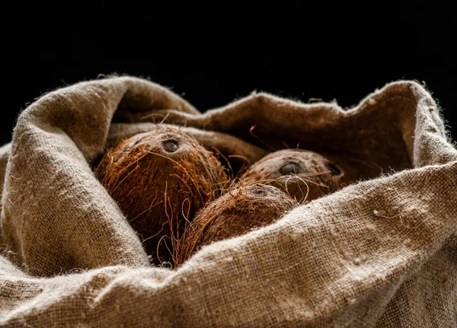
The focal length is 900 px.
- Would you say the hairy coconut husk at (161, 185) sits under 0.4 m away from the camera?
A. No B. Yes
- A.
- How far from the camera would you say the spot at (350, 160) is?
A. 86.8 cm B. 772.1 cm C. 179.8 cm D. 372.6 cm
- A.
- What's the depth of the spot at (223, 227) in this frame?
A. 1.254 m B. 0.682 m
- B.
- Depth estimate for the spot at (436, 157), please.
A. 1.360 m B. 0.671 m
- B.
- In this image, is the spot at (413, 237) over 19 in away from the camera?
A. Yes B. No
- A.
